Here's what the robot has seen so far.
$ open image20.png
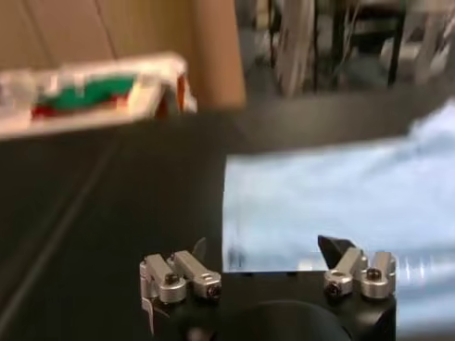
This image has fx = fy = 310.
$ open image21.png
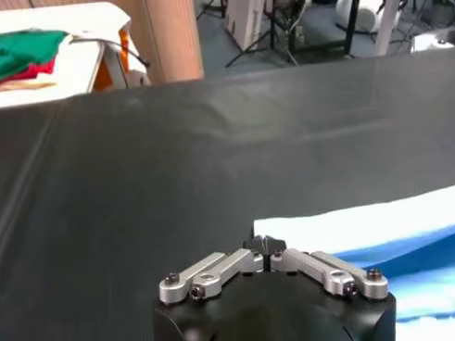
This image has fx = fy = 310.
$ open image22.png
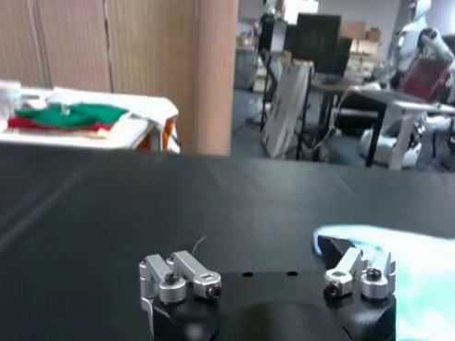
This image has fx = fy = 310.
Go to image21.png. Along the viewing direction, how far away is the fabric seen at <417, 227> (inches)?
The camera is separated from the fabric seen at <417, 227> by 10.3 inches.
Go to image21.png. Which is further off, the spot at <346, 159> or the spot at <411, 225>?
Of the spot at <346, 159> and the spot at <411, 225>, the one sitting further away is the spot at <346, 159>.
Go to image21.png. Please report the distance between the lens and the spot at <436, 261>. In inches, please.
From the lens, the spot at <436, 261> is about 9.9 inches away.
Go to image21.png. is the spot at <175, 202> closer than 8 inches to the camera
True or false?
False.
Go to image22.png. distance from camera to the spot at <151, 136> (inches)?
The spot at <151, 136> is at a depth of 49.6 inches.
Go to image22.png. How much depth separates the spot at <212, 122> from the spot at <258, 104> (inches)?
The distance from the camera to the spot at <258, 104> exceeds that to the spot at <212, 122> by 98.0 inches.
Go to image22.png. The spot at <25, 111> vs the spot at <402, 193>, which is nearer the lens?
Weighing the spot at <25, 111> against the spot at <402, 193> for camera distance, the nearer is the spot at <402, 193>.
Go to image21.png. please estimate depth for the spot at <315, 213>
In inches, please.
The z-distance from the camera to the spot at <315, 213> is 12.2 inches.
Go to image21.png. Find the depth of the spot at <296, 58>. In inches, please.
The z-distance from the camera to the spot at <296, 58> is 94.1 inches.
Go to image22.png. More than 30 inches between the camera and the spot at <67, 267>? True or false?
False.
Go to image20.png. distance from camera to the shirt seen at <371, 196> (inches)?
The shirt seen at <371, 196> has a depth from the camera of 15.2 inches.
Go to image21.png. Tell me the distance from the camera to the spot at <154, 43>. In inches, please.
In camera coordinates, the spot at <154, 43> has a depth of 71.1 inches.
